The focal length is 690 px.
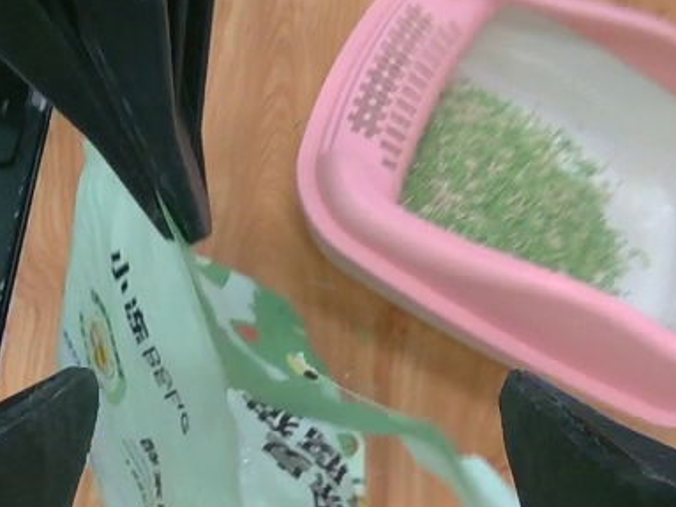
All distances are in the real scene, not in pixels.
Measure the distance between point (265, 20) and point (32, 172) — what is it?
0.752 ft

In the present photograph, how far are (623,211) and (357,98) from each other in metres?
0.291

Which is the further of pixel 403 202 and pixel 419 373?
pixel 403 202

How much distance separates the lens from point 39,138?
49.8 cm

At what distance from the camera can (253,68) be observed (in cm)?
56.5

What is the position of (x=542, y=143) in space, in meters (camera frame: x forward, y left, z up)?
(0.616, -0.181, 0.096)

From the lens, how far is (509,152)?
60.0 cm

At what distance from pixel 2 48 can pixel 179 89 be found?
51 mm

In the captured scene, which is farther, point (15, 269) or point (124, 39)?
point (15, 269)

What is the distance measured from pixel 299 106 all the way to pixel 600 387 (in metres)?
0.313

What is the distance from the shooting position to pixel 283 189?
53.5 centimetres

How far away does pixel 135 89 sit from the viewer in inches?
5.66

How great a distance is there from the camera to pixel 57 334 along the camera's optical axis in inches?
17.76

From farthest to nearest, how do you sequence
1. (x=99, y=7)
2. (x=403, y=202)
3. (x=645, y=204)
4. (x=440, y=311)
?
1. (x=645, y=204)
2. (x=403, y=202)
3. (x=440, y=311)
4. (x=99, y=7)

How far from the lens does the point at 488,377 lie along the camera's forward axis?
0.530 metres

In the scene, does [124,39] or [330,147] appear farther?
[330,147]

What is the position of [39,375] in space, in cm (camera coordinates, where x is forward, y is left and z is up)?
(44.0, 19.5, -8.0)

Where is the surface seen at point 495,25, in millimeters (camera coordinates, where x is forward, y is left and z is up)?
(562, -126, 181)

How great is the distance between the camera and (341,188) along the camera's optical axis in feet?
1.439

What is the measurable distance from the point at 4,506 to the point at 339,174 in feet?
1.155

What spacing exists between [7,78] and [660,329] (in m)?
0.473

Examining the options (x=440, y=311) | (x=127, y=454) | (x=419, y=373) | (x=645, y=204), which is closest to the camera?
(x=127, y=454)

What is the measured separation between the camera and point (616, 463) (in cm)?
9.4
